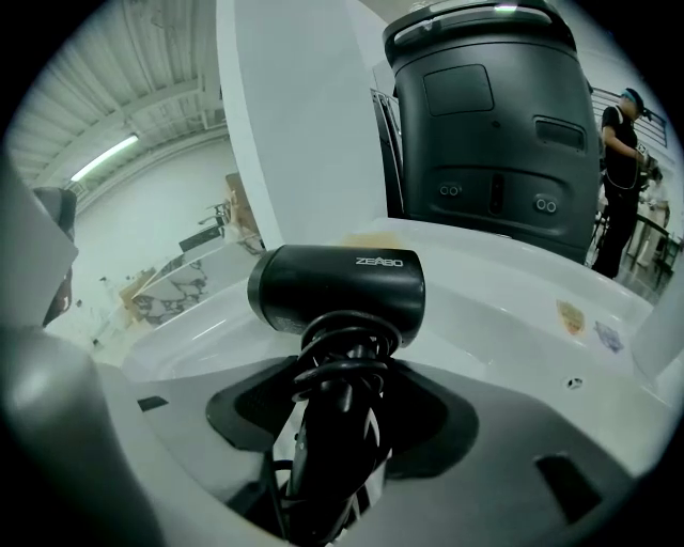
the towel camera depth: not in frame
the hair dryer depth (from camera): 9.9 cm
